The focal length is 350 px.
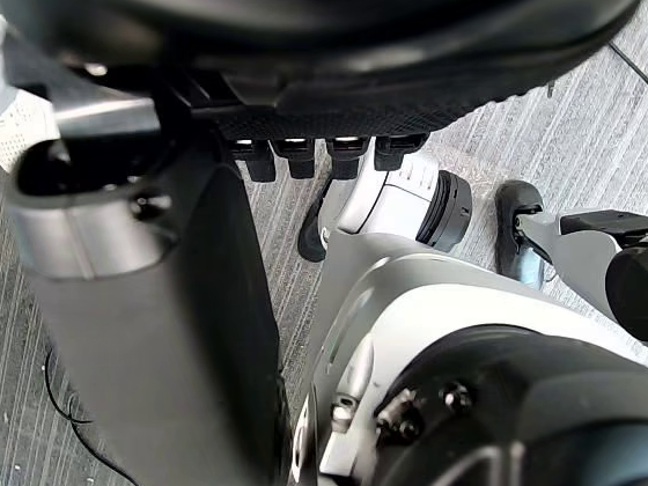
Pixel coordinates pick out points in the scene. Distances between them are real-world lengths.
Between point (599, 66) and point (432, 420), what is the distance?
2.320ft

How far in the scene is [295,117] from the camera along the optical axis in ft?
0.236

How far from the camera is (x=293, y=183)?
2.069 feet

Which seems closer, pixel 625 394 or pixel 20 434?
pixel 625 394

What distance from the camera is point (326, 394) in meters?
0.112

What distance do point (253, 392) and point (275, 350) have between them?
19mm

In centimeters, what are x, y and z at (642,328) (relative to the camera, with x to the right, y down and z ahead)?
(26.9, 7.2, 30.1)

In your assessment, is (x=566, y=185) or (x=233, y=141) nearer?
(x=233, y=141)

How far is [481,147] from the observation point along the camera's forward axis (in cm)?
59.3

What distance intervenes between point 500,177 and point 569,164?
0.111m

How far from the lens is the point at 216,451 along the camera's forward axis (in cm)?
6.7

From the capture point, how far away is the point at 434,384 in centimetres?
9.0

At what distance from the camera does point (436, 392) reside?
8.7 cm

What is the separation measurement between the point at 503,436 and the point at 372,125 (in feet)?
0.219

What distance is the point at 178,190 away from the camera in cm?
5.1

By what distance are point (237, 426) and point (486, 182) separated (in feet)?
2.052

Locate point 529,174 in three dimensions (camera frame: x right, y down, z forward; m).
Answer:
(0.343, -0.115, 0.597)

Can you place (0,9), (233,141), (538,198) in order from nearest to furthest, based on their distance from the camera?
(0,9) < (233,141) < (538,198)

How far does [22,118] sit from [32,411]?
665mm

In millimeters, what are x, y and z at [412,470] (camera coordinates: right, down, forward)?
(19, 49, 78)

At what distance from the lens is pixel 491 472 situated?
0.066 m

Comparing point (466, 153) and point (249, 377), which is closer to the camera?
point (249, 377)

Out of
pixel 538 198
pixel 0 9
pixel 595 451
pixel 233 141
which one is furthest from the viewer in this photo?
pixel 538 198
